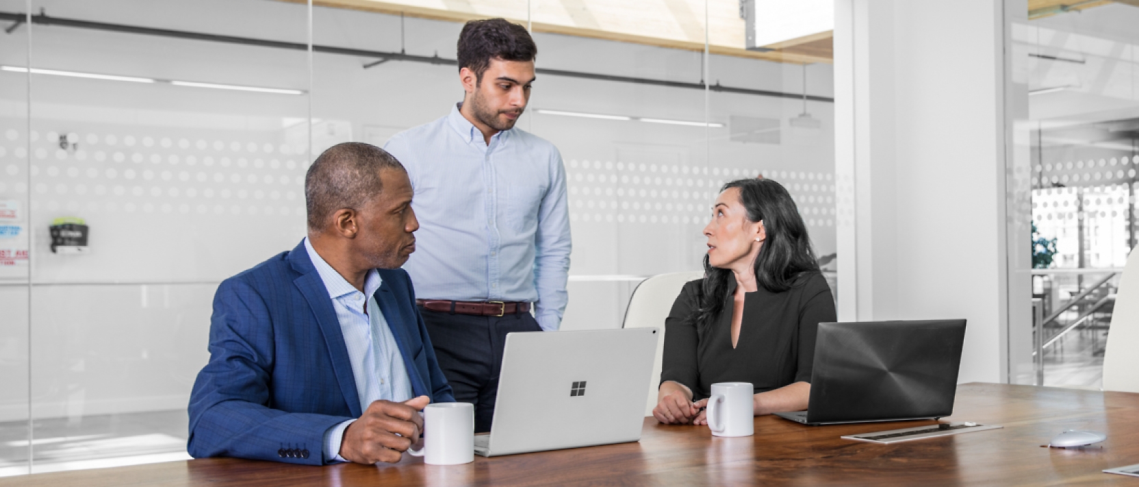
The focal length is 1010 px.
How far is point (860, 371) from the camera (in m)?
1.947
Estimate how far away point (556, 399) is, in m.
1.666
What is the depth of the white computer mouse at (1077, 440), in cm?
167.9
